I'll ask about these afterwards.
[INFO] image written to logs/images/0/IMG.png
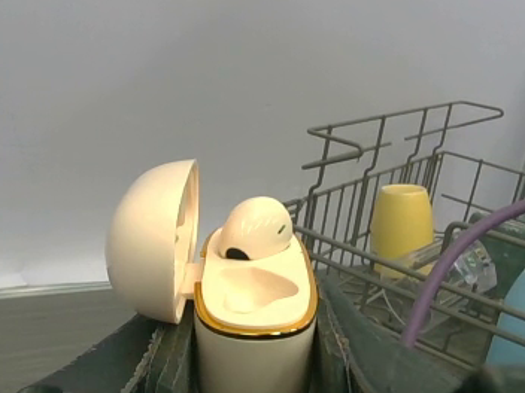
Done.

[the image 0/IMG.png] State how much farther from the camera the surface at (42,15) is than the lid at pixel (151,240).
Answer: Approx. 50.8 centimeters.
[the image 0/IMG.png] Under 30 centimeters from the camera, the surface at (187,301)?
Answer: Yes.
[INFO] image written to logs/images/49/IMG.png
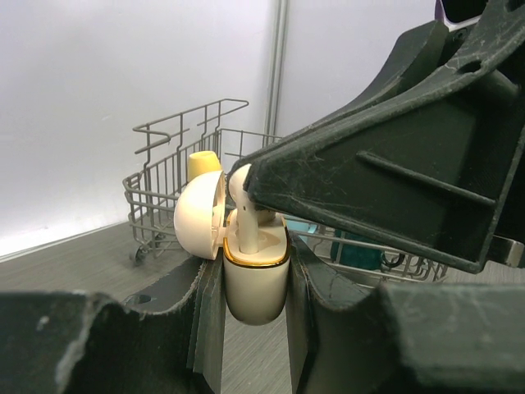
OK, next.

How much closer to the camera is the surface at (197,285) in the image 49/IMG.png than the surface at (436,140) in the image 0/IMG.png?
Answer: 80.8 centimeters.
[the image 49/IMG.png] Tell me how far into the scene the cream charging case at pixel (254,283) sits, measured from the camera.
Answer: Approx. 10.2 centimeters.
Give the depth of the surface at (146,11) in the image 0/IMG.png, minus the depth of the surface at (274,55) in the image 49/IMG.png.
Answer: -30.1 centimeters.
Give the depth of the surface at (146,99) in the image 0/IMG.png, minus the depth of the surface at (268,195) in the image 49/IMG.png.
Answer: 59.2 centimeters.
